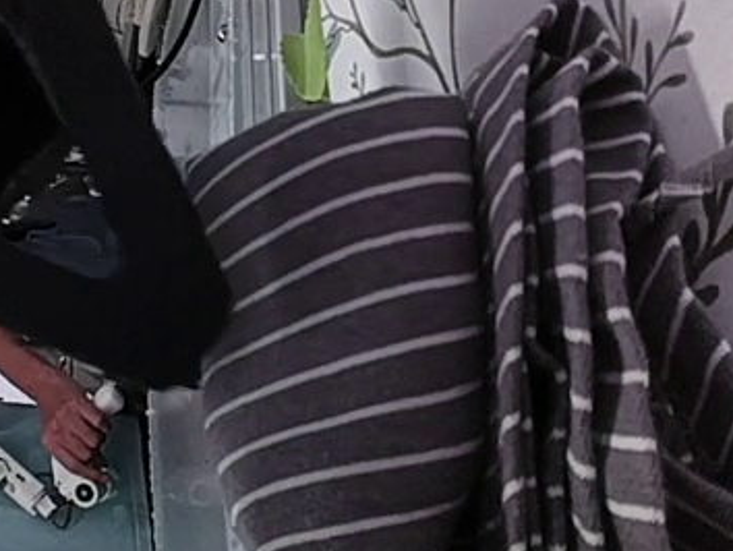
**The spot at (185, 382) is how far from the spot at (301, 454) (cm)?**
1.7 cm

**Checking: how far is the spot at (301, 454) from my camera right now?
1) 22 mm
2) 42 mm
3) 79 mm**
3

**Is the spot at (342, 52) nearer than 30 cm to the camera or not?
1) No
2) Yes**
2

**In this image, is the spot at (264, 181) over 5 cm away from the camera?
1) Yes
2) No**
1

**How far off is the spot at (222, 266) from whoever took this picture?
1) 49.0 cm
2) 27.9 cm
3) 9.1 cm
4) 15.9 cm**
3

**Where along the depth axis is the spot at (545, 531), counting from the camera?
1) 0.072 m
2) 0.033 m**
1

